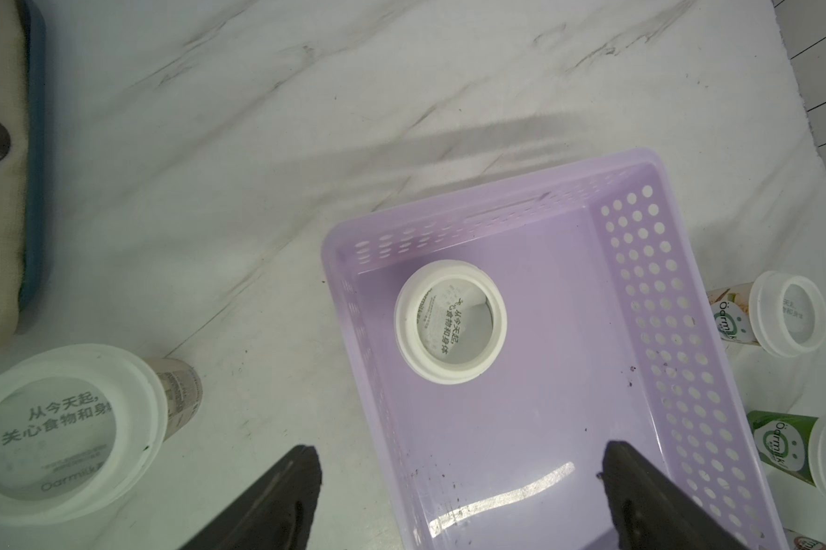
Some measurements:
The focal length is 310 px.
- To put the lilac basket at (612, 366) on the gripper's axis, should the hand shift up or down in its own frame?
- down
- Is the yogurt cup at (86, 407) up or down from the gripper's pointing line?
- down
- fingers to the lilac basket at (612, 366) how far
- 260 mm
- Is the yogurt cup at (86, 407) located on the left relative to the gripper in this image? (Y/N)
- Y
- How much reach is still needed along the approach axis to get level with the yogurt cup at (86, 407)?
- 44 mm
